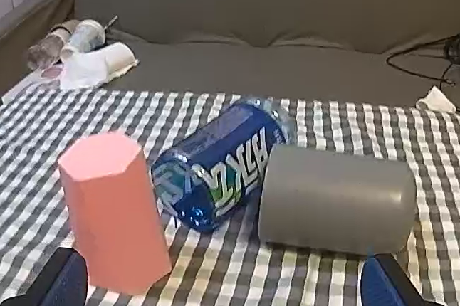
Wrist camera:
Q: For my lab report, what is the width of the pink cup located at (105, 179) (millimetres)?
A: 55mm
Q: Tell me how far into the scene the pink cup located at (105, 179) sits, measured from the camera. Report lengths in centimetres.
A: 23.9cm
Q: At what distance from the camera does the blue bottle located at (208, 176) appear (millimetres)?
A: 293mm
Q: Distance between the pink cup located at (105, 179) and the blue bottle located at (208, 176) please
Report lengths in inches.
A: 3.1in
